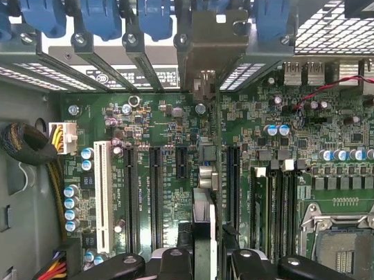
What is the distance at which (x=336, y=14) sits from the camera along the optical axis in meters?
0.12

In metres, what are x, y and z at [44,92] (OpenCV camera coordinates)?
(-0.106, -0.035, 0.205)

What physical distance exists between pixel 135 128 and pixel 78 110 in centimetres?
4.7

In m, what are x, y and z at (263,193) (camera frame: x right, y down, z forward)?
(0.062, 0.044, 0.220)

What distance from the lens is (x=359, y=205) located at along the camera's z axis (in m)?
0.22

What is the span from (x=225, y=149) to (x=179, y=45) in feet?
0.40

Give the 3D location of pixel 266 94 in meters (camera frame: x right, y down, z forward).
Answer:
(0.064, -0.037, 0.218)

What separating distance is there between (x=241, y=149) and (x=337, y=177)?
0.276 feet

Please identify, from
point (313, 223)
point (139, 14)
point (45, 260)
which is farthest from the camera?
point (313, 223)

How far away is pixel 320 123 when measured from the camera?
0.22m

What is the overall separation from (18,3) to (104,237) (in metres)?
0.17

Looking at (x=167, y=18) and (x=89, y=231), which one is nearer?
(x=167, y=18)

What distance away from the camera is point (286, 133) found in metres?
0.21

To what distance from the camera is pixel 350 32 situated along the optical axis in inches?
5.46

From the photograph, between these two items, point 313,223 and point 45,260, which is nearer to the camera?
point 45,260

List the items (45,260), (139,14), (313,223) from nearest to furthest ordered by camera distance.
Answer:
1. (139,14)
2. (45,260)
3. (313,223)

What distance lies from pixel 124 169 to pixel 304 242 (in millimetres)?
160

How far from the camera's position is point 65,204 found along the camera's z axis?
213 millimetres

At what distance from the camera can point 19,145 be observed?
0.15 metres

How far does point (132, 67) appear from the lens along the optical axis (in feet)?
0.48

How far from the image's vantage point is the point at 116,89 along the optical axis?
20.8 cm

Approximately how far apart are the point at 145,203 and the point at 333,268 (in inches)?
6.54
